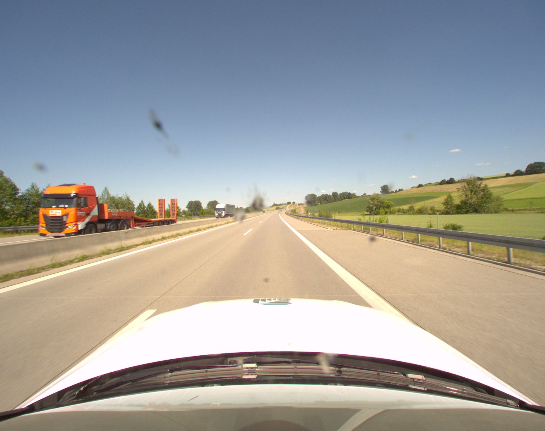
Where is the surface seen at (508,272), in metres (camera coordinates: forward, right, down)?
(5.65, 5.62, 1.33)

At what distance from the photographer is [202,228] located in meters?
21.3

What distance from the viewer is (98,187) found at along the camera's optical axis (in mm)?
17949

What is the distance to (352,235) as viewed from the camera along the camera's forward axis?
1450 centimetres

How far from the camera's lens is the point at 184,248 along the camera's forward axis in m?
10.1

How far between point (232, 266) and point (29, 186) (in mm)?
30175

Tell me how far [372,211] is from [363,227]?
12.8m

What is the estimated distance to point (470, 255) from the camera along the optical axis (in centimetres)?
761

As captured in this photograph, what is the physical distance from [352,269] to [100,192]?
64.0 feet

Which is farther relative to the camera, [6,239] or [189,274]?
[6,239]

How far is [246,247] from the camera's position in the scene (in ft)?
33.7

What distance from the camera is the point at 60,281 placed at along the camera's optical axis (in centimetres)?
525

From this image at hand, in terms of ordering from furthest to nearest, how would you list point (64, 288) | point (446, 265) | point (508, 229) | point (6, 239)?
1. point (508, 229)
2. point (6, 239)
3. point (446, 265)
4. point (64, 288)

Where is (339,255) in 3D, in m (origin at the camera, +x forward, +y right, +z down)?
(8.05, 2.31, 1.35)

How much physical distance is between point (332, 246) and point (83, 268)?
8.77m

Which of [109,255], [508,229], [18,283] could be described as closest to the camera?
[18,283]

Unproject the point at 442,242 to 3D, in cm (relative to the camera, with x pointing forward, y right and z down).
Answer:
(1042, 752, 117)

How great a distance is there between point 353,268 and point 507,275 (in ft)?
10.7

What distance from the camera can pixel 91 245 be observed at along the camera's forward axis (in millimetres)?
8540

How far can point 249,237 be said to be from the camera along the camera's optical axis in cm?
1436

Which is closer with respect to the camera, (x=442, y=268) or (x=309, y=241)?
(x=442, y=268)

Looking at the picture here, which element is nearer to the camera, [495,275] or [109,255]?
[495,275]

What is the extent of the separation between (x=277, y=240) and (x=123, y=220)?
18504mm
